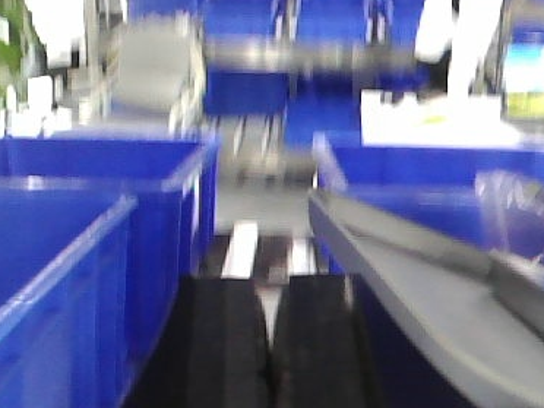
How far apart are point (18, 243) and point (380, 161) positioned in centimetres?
52.1

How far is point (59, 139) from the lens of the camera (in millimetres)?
1009

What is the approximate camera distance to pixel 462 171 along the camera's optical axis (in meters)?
1.017

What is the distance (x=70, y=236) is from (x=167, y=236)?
0.290 feet

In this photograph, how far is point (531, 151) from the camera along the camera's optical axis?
3.253 ft

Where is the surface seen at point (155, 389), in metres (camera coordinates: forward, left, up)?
(0.099, 0.016, -0.025)

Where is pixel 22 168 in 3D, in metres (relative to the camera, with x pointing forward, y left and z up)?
(1.015, 0.351, 0.050)

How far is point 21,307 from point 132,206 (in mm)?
276

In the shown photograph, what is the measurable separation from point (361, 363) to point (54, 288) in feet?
1.175

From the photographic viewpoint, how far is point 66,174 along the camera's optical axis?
39.93 inches

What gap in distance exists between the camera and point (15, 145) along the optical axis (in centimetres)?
100.4

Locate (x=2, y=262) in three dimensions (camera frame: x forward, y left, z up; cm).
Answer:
(68.7, 25.4, -5.4)

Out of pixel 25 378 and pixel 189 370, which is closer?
pixel 189 370

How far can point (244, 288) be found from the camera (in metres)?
0.121

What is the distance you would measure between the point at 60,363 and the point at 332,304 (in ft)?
1.355

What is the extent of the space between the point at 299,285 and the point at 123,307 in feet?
1.846

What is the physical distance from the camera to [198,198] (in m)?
0.815

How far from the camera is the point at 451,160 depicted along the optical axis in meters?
1.021

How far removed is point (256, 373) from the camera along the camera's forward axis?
10.1 cm
